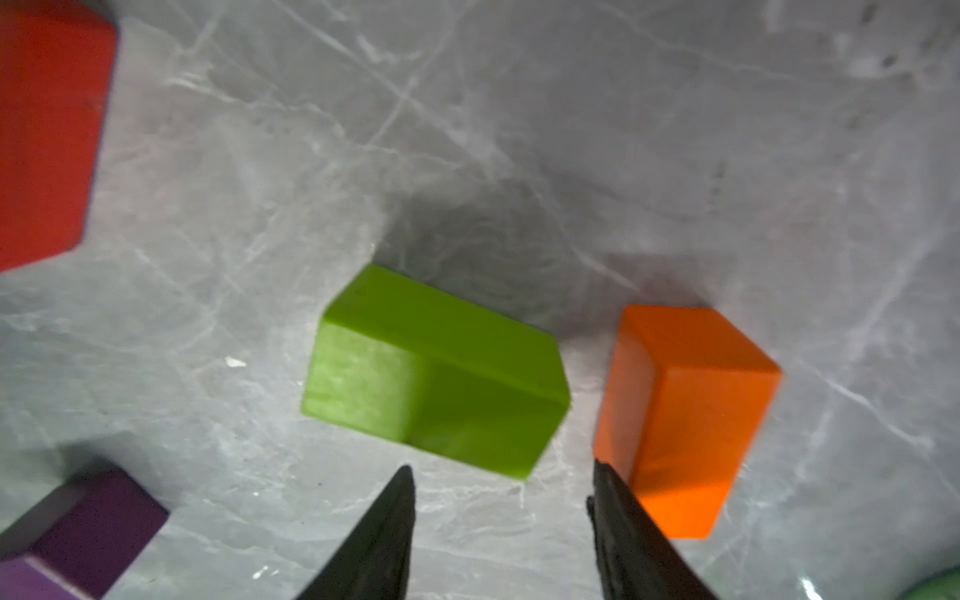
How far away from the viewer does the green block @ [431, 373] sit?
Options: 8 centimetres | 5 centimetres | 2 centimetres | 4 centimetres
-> 8 centimetres
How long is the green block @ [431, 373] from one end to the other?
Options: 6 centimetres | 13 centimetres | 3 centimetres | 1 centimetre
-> 6 centimetres
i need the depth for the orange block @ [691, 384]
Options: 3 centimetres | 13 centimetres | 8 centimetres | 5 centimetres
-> 8 centimetres
